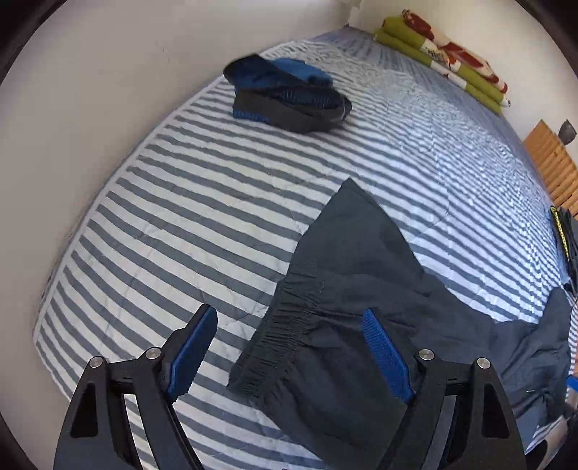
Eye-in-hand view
In this image, the depth of the striped bed cover at (181, 217) is roughly eight inches.
The spot at (475, 176) is farther from the camera than the spot at (184, 419) by six inches.
The segment joining the spot at (431, 193) and the spot at (184, 419) has a length of fourteen inches.
Relative to the camera, the spot at (434, 135) sits at a depth of twelve inches.
The photo places the spot at (413, 208) at a depth of nine inches.
The camera sees the spot at (288, 141) at a depth of ten inches.
The vector from the spot at (375, 280) to the striped bed cover at (181, 217) has a length of seven inches.
